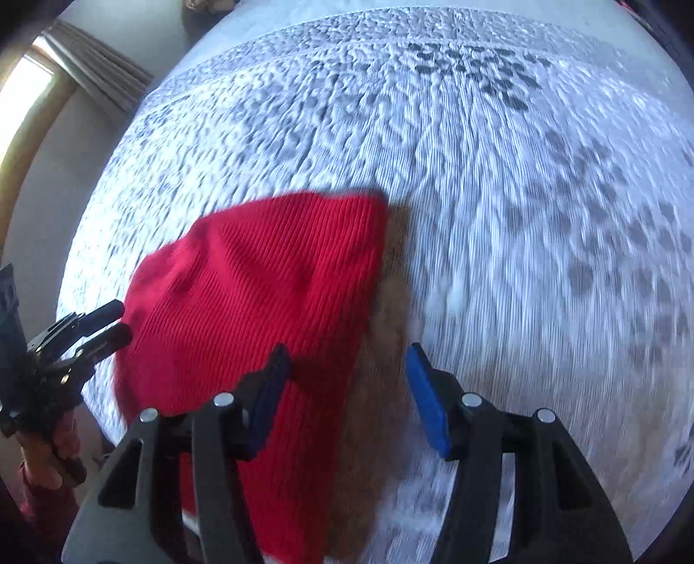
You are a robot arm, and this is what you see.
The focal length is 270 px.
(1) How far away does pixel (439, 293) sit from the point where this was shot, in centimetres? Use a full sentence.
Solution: The camera sees pixel (439, 293) at a depth of 16.4cm.
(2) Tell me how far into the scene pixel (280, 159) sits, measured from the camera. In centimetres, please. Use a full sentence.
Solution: Measured from the camera, pixel (280, 159) is 23.6cm away.
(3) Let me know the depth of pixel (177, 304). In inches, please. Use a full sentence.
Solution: Pixel (177, 304) sits 6.9in from the camera.
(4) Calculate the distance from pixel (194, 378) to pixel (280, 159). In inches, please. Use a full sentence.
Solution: The direct distance between pixel (194, 378) and pixel (280, 159) works out to 8.2in.
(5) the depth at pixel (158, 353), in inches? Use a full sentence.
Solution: Measured from the camera, pixel (158, 353) is 6.1in away.
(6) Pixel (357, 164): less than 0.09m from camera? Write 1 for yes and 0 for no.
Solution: 0
